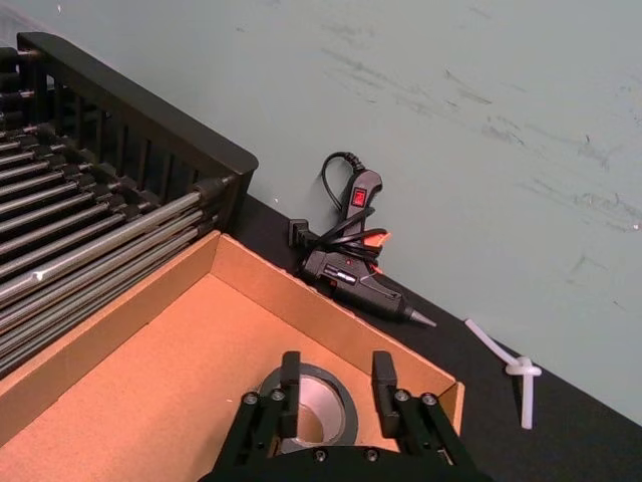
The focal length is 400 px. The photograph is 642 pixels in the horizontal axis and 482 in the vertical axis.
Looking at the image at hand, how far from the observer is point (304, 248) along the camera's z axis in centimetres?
34.7

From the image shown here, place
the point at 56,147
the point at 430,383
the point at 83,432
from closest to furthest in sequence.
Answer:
the point at 83,432, the point at 430,383, the point at 56,147

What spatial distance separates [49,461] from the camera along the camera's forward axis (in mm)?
180

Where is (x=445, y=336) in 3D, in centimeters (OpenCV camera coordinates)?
(10.9, 8.0, 35.1)

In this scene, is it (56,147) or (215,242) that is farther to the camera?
(56,147)

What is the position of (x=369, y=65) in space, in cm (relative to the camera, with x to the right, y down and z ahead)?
(3.6, -14.1, 30.7)

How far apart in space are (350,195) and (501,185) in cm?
11.8

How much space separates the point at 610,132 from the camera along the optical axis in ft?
0.868

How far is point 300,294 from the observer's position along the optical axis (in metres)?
0.278

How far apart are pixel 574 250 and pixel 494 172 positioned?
8.9 cm

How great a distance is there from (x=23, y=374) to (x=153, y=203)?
171 mm

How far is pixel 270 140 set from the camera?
0.372 meters

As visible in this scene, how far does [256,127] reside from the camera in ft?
1.220

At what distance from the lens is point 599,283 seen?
1.023 ft

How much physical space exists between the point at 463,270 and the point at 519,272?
0.045 meters

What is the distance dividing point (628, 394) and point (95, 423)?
16.26 inches

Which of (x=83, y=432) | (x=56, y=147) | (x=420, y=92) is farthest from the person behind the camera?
(x=56, y=147)

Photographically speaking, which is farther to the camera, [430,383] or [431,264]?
[431,264]

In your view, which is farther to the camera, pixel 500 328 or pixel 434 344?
pixel 500 328

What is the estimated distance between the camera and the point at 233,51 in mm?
349

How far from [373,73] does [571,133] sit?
14.9 cm

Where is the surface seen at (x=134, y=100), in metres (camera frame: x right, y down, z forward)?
(-0.138, -0.107, 0.287)

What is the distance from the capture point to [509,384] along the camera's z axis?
33.2 cm
